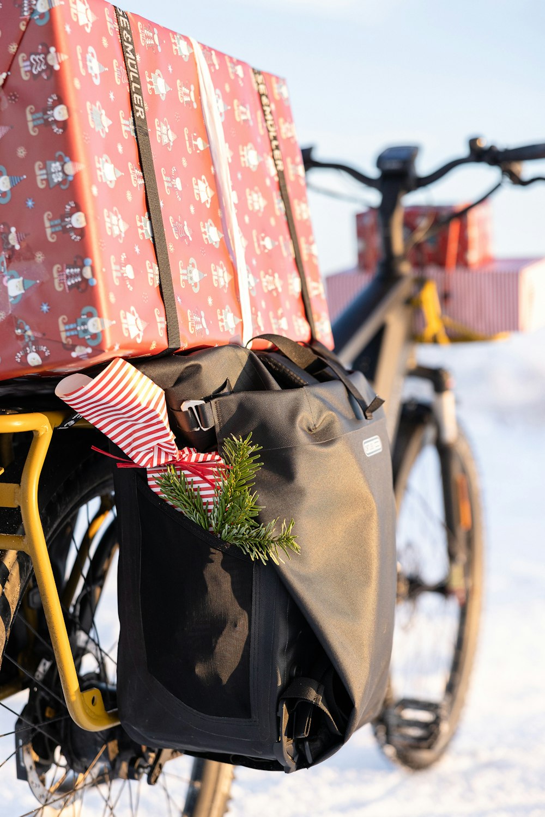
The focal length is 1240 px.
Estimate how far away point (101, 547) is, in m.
1.48
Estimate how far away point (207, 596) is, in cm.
124.9
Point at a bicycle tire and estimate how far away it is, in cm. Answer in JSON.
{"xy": [464, 646], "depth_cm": 232.1}
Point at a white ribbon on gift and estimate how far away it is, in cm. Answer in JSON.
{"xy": [224, 186], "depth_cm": 131.6}
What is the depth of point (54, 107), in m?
1.12
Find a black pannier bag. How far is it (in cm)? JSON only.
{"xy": [256, 614], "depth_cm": 124.3}
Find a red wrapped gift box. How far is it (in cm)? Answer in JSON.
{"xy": [437, 246], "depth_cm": 220.6}
